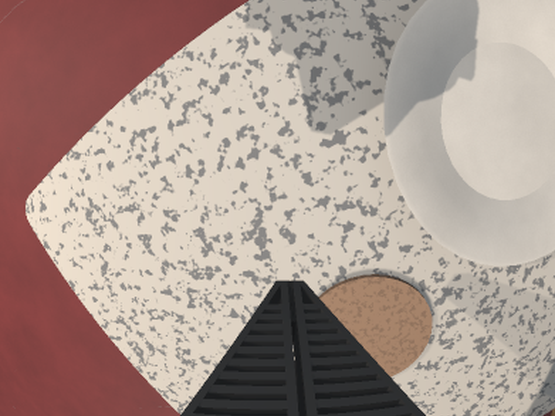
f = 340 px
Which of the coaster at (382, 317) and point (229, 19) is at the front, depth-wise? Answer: Point (229, 19) is nearer.
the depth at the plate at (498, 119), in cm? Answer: It's about 16.2 cm away.
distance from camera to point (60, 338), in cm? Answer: It's about 24.9 cm away.
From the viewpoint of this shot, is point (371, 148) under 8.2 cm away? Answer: No.
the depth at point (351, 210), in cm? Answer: I'd say 19.0 cm.
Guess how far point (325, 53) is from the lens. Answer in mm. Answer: Estimated at 169 mm.
